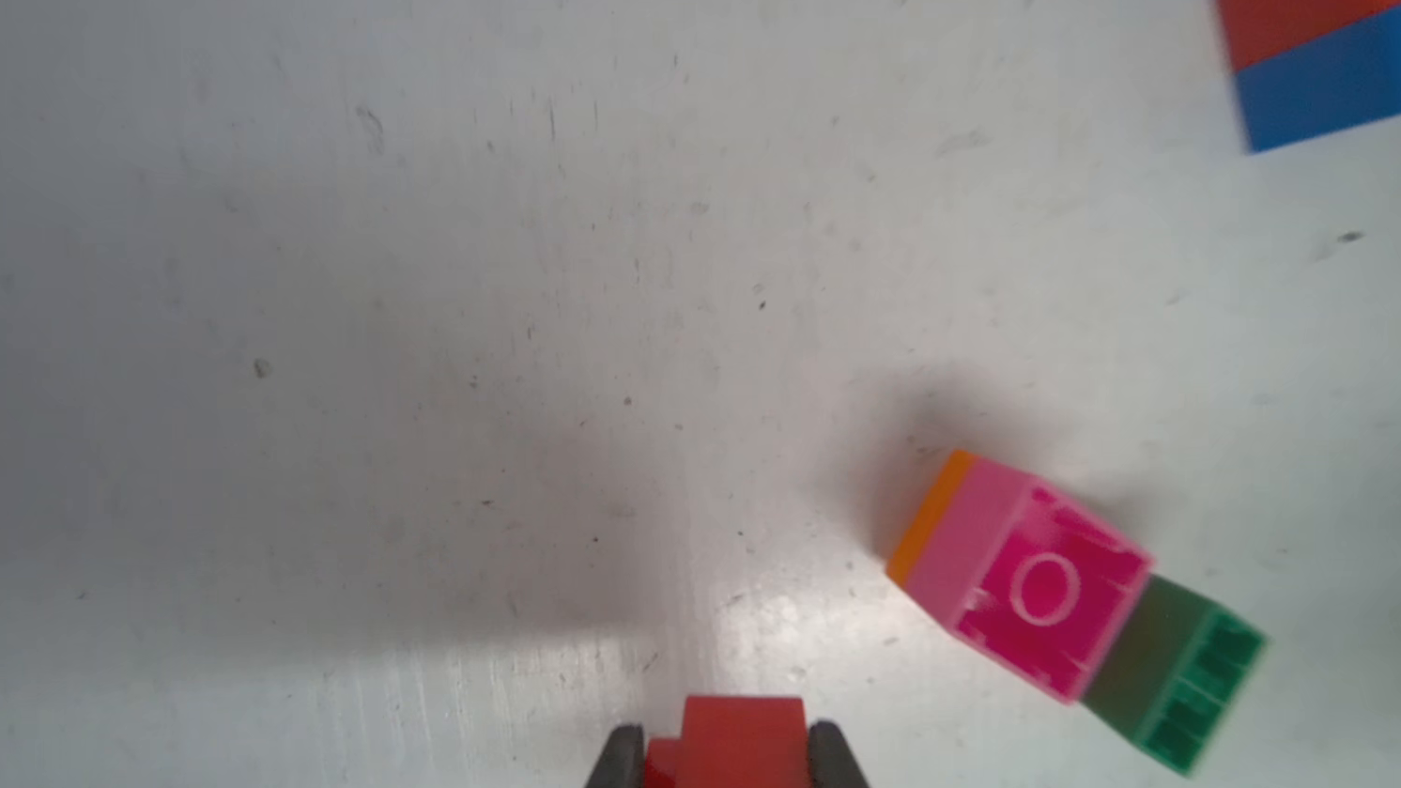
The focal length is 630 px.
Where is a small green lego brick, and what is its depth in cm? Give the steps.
Position in the image: (1185, 652)
Opposite edges: (1130, 741), (1214, 602)
Size in pixels = √((1214 - 1130)² + (741 - 602)²) = 162 px
Physical size ≈ 3.1 cm
Depth = focal length · physical size / size in pixels = 630 · 3.1 / 162 = 12.1 cm
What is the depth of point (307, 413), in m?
0.13
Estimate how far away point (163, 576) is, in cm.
12.6
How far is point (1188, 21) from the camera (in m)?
0.14
